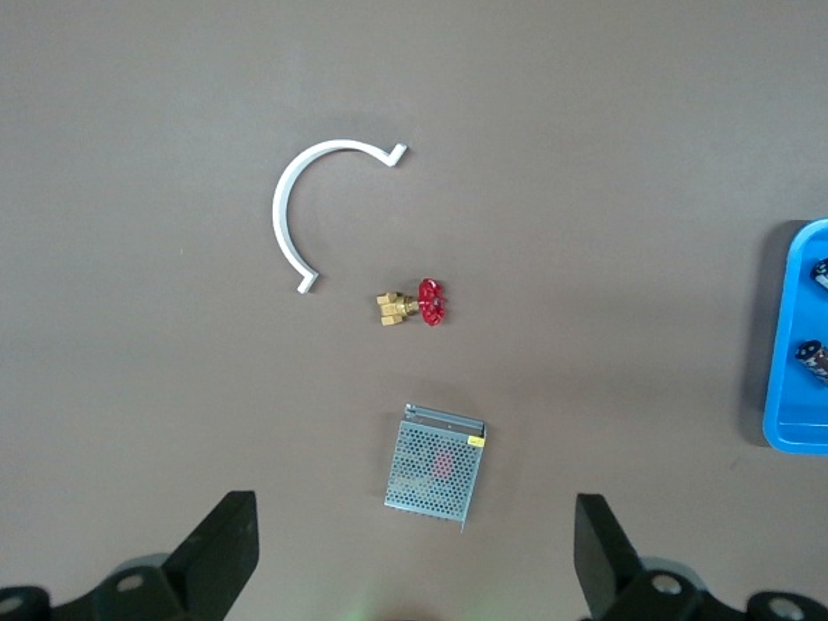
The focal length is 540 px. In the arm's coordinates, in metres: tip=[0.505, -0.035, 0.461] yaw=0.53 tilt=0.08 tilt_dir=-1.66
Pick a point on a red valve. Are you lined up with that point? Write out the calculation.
Red valve: at (432, 300)
Spot straight below the gripper: (459, 311)
Offset right in the picture ~ -0.028 m
Offset up in the picture ~ 0.019 m
Picture right, in the arm's axes = (cos(yaw), sin(yaw)) = (cos(0.53), sin(0.53)) = (0.863, 0.506)
Picture up, in the arm's axes = (-sin(yaw), cos(yaw)) = (-0.506, 0.863)
Move = offset right * picture right + offset up * picture up = -0.028 * (0.863, 0.506) + 0.019 * (-0.506, 0.863) = (-0.034, 0.002) m
Goal = tip + move = (0.505, -0.035) + (-0.034, 0.002) = (0.471, -0.033) m
Length of the move = sqrt((-0.034)**2 + 0.002**2) = 0.034 m
Lined up (within 0.02 m)? 0.034 >= 0.02, so no
